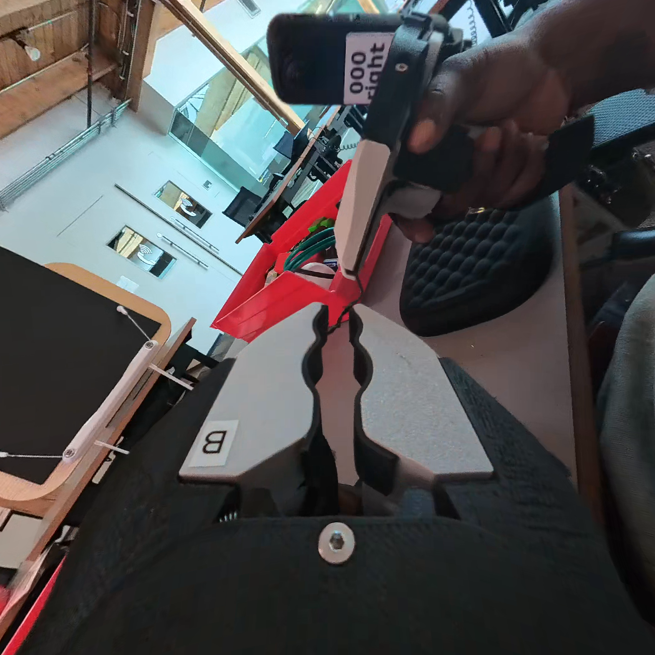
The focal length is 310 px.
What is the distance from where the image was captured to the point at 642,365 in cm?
16.4

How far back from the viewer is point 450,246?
0.268m

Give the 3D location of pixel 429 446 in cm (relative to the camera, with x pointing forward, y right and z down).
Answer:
(6.7, 2.3, 2.7)

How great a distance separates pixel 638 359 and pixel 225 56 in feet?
17.471

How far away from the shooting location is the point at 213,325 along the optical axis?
0.539 m

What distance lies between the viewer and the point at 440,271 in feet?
0.858

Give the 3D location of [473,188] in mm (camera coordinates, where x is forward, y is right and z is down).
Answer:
(166, 80, -75)

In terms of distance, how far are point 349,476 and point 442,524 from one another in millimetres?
202

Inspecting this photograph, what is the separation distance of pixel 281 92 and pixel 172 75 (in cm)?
640.8

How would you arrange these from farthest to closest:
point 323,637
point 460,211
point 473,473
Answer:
point 460,211
point 473,473
point 323,637

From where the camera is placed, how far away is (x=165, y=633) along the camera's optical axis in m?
0.041

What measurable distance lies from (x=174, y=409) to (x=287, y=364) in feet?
0.103

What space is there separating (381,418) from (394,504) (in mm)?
124

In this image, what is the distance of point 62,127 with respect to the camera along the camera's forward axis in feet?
14.339

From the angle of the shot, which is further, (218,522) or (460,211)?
(460,211)

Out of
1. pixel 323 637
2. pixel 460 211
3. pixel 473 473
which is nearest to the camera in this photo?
pixel 323 637

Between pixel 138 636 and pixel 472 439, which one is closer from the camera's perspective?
pixel 138 636

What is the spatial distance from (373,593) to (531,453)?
45 mm

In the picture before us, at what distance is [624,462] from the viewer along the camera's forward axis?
0.143 m

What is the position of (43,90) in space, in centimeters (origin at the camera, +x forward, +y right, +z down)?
(382.2, -329.2, -276.2)

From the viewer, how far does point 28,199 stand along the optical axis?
158.44 inches

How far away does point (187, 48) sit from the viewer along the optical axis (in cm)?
514.1
